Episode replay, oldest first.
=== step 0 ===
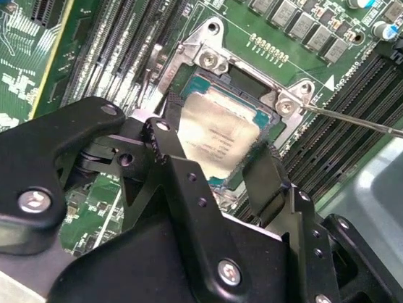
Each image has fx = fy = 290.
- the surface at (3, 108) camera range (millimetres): 152
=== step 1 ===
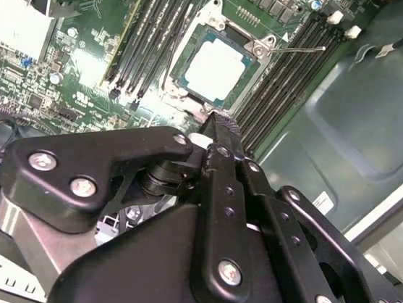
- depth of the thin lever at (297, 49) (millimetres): 248
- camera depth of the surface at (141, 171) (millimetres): 113
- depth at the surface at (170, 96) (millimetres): 269
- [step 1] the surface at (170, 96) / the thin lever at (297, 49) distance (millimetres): 121
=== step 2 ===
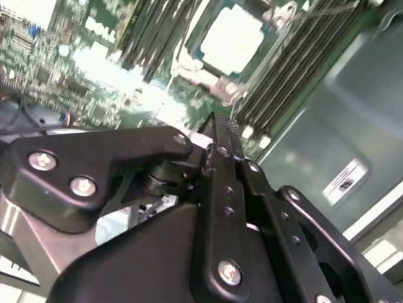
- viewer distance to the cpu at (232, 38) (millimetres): 240
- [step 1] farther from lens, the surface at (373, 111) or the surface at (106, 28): surface at (106, 28)
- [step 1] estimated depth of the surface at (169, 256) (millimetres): 71
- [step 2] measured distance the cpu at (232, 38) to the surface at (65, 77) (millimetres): 155
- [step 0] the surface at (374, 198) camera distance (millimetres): 163
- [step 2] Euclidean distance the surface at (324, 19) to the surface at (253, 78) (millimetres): 77
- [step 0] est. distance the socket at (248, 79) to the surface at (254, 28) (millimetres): 24
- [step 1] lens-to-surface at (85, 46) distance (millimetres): 249
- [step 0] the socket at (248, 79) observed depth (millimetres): 144
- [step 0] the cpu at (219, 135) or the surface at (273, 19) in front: surface at (273, 19)
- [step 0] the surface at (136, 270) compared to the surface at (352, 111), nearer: surface at (136, 270)
